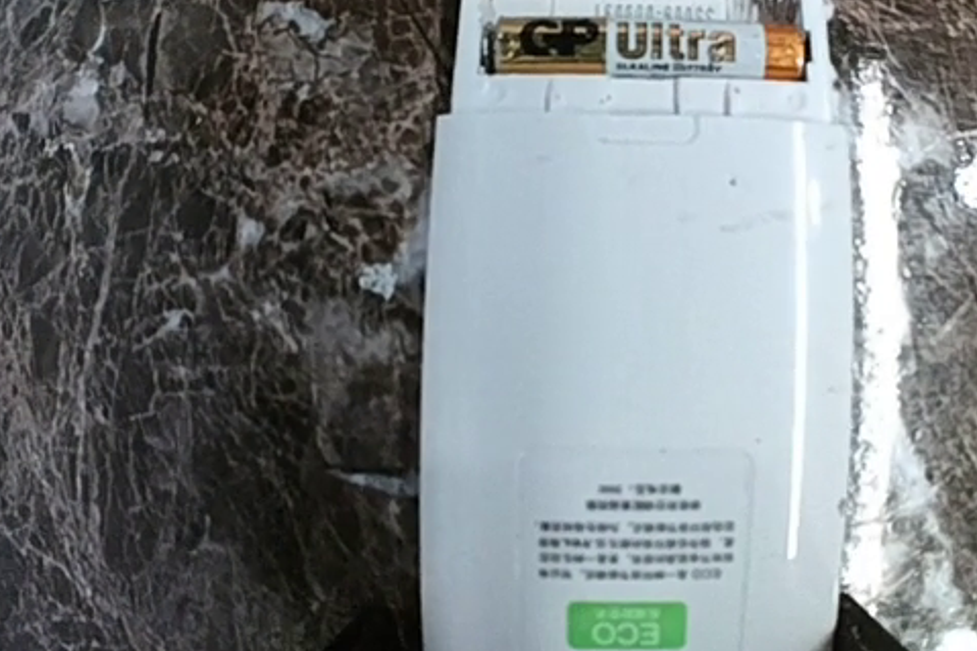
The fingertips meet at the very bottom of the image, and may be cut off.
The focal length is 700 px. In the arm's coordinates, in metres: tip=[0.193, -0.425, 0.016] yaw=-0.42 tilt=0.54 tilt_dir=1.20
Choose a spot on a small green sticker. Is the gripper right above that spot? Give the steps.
Small green sticker: pixel (598, 623)
Spot straight below the gripper: (609, 639)
Error right in the image ~ -0.001 m
Error up in the image ~ 0.008 m
Image right, in the arm's axes = (cos(yaw), sin(yaw)) = (cos(-0.42), sin(-0.42)) = (0.913, -0.408)
Image up, in the arm's axes = (-sin(yaw), cos(yaw)) = (0.408, 0.913)
Move = error right * image right + error up * image up = -0.001 * (0.913, -0.408) + 0.008 * (0.408, 0.913) = (0.002, 0.008) m
Goal = tip + move = (0.193, -0.425) + (0.002, 0.008) = (0.195, -0.417) m
Distance to move = sqrt(0.002**2 + 0.008**2) = 0.008 m
Lined up (within 0.02 m)? 0.008 < 0.02, so yes
